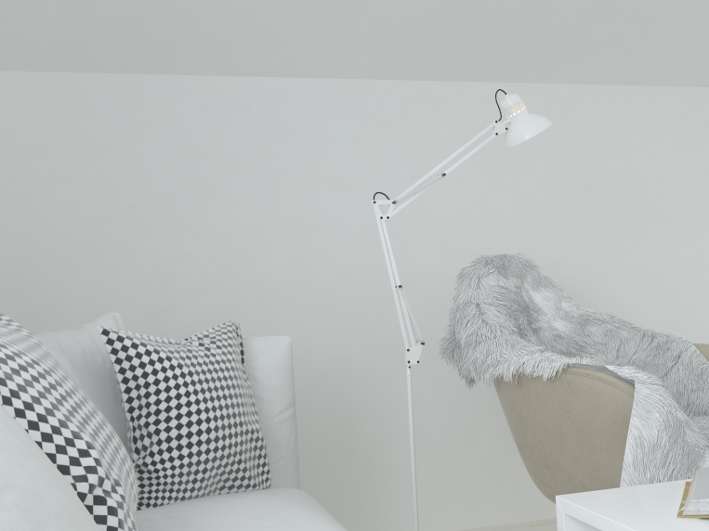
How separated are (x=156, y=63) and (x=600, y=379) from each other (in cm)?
172

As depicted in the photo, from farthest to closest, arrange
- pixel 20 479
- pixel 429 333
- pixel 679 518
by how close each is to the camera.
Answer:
pixel 429 333, pixel 679 518, pixel 20 479

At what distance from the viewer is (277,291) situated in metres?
2.81

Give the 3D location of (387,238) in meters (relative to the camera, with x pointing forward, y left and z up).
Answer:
(2.05, -0.08, 0.07)

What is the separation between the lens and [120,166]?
8.77 ft

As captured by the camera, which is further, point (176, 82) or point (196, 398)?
point (176, 82)

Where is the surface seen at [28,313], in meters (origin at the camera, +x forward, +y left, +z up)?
(2.57, 1.03, -0.15)

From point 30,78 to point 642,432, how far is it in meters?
2.08

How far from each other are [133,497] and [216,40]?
177 centimetres

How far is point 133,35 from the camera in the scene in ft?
8.42

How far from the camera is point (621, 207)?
10.5 feet

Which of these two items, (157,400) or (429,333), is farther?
(429,333)

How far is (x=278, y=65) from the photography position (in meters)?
2.79

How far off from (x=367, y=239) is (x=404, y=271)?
0.59 ft

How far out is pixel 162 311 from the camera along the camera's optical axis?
106 inches

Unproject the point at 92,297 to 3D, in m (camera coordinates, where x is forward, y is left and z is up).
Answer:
(2.63, 0.84, -0.10)

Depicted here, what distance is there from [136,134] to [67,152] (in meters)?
0.23

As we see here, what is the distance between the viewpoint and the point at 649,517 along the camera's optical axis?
4.18ft

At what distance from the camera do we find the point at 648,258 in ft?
10.6

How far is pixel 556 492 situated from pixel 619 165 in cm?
157

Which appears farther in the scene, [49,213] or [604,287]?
[604,287]

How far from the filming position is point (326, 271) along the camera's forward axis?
9.38ft

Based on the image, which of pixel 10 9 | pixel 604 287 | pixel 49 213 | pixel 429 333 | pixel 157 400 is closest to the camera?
pixel 157 400
